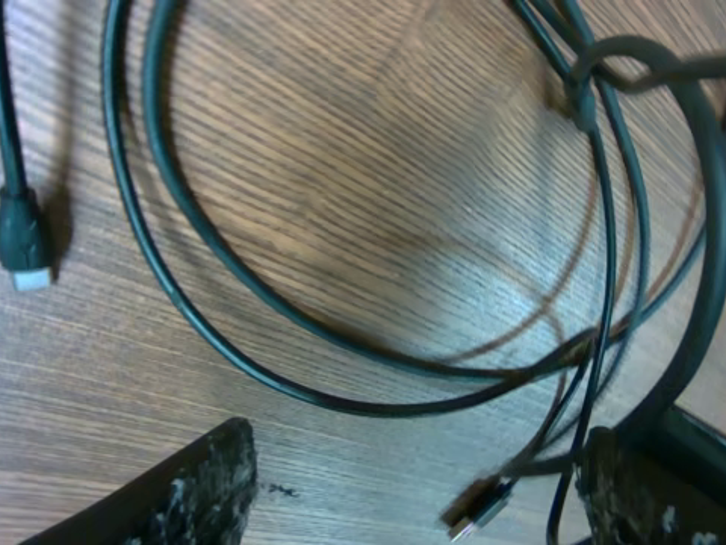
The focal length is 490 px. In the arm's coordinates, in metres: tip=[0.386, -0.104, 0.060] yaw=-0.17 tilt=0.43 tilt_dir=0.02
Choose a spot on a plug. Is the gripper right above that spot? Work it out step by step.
Plug: at (23, 241)
Going straight down, the gripper lands at: (330, 302)
Offset right in the picture ≈ -0.072 m
Offset up in the picture ≈ 0.031 m
Picture right, in the arm's axes = (cos(yaw), sin(yaw)) = (cos(-0.17), sin(-0.17)) = (0.986, -0.169)
Picture up, in the arm's axes = (-sin(yaw), cos(yaw)) = (0.169, 0.986)
Move = offset right × picture right + offset up × picture up = -0.072 × (0.986, -0.169) + 0.031 × (0.169, 0.986) = (-0.066, 0.043) m
Target = tip + move = (0.386, -0.104) + (-0.066, 0.043) = (0.320, -0.061) m
Length of the move = √((-0.066)² + 0.043²) = 0.079 m
Lined up (within 0.02 m)? 0.079 ≥ 0.02, so no
